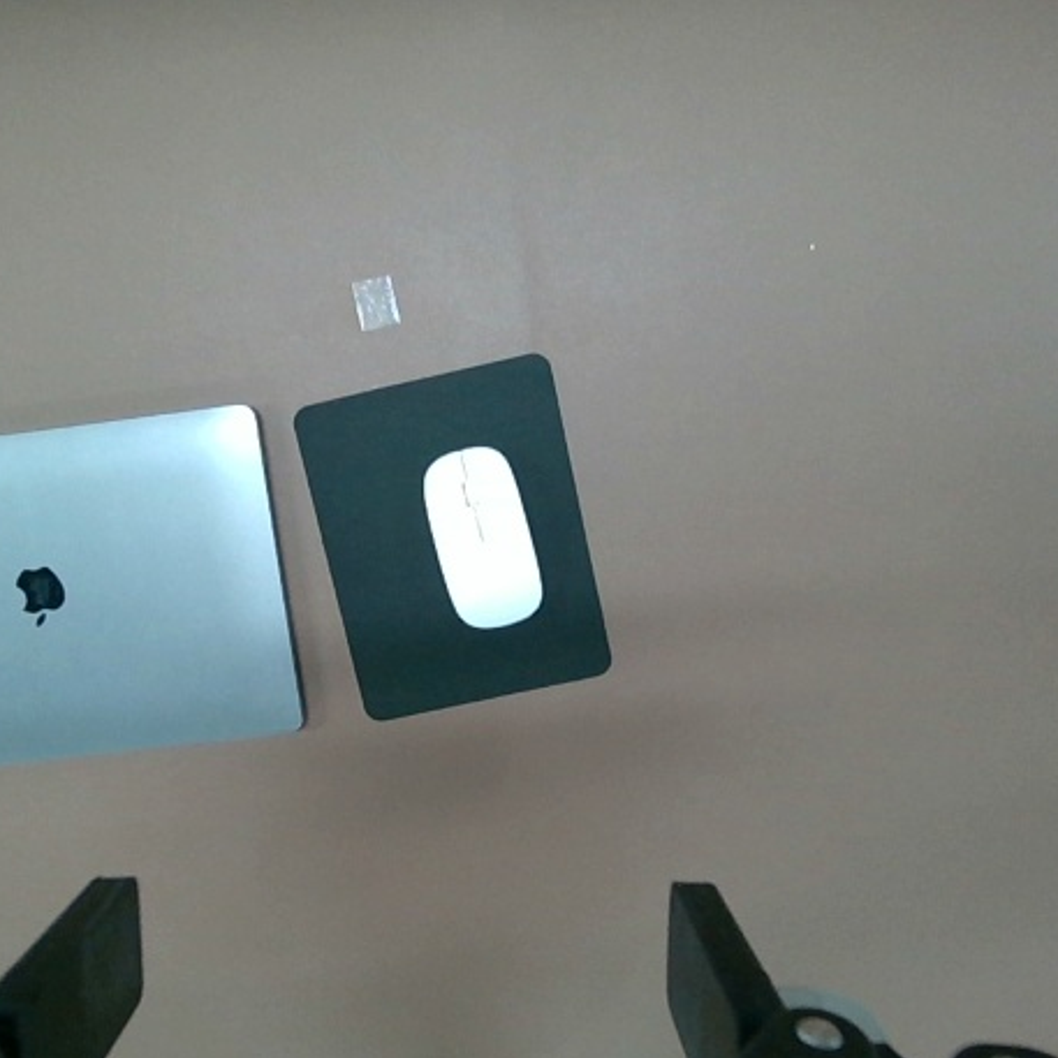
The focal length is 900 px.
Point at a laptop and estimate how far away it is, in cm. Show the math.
Location: (52, 593)
Endpoints: (25, 434), (66, 756)
Size in pixels = √((66 − 25)² + (756 − 434)²) = 325 px
Actual size ≈ 21.0 cm
Depth = focal length × actual size ÷ size in pixels = 900 × 21.0 ÷ 325 = 58.2 cm
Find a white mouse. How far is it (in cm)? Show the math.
Location: (473, 505)
Endpoints: (460, 450), (503, 625)
Size in pixels = √((503 − 460)² + (625 − 450)²) = 180 px
Actual size ≈ 11.4 cm
Depth = focal length × actual size ÷ size in pixels = 900 × 11.4 ÷ 180 = 57.0 cm
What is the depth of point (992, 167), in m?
0.53
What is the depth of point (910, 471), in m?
0.56
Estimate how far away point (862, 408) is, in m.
0.55
